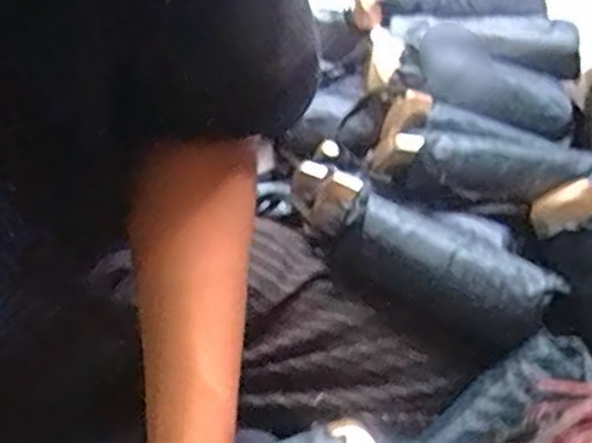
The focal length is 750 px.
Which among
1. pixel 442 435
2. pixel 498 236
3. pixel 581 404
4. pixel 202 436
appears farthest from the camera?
pixel 498 236

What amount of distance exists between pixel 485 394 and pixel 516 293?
7.1cm

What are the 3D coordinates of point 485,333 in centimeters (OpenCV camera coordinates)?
(12.9, 7.7, 52.1)

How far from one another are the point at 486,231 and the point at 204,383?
306 mm

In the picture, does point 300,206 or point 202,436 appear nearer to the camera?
point 202,436

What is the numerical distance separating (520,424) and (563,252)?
0.139 meters

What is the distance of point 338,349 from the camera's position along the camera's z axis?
1.742 feet

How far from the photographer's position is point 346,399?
531mm

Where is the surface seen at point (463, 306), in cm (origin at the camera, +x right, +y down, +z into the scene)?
(11.4, 5.9, 52.5)

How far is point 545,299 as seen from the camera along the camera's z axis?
1.692 feet

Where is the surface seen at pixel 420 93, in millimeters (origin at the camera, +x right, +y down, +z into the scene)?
(97, -99, 613)

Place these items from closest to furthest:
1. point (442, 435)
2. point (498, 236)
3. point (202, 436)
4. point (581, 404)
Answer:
1. point (202, 436)
2. point (581, 404)
3. point (442, 435)
4. point (498, 236)

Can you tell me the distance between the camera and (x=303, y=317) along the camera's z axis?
1.756 ft

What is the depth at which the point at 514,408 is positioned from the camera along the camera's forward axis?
1.630 feet

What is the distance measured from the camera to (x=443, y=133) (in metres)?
0.583

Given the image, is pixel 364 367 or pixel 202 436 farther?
pixel 364 367

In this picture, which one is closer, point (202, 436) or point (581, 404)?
point (202, 436)

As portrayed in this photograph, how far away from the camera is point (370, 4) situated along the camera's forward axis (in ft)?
2.315

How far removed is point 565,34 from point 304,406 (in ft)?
1.290

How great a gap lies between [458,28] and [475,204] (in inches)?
7.68

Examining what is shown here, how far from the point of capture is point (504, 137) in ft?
2.037

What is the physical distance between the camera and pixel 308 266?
0.551 m

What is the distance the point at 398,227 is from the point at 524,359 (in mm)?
122
